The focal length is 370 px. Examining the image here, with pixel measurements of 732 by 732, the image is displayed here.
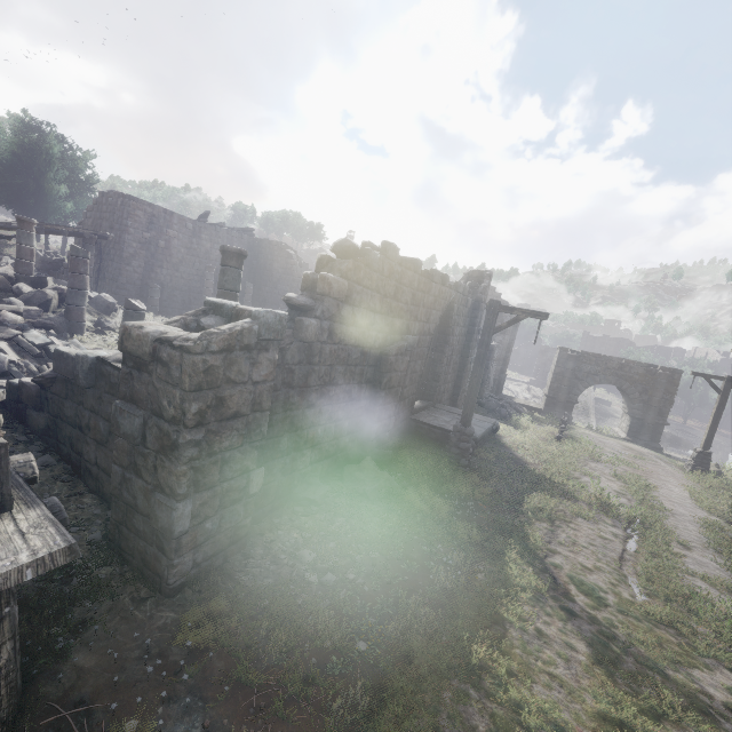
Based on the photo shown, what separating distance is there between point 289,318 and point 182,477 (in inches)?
126

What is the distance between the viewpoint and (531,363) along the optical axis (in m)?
66.8

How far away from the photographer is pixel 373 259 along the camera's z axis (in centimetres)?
759

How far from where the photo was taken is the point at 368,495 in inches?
305

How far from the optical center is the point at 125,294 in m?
21.9

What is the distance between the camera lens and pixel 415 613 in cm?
499

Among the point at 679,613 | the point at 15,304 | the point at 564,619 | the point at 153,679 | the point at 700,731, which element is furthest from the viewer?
the point at 15,304

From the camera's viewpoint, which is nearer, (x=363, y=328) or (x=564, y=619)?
(x=564, y=619)

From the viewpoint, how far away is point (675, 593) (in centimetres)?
635

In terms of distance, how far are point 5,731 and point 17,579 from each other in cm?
185

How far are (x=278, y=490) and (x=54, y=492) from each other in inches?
133

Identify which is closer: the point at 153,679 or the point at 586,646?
the point at 153,679

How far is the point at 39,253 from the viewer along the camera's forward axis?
26.0 m

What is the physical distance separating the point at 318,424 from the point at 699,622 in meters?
6.89

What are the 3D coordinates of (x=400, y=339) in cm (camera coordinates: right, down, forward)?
(94, -72, 981)

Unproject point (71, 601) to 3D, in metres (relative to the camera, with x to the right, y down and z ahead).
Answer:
(-3.34, 2.67, 4.15)

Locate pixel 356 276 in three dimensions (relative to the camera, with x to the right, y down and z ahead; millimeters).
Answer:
(-192, -1771, 7219)

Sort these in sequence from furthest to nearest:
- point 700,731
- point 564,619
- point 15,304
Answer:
1. point 15,304
2. point 564,619
3. point 700,731

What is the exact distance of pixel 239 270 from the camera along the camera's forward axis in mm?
8297

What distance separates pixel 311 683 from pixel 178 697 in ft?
4.16

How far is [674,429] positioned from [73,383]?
2510 inches

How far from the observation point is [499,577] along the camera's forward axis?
18.7 feet

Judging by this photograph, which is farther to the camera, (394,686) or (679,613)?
(679,613)
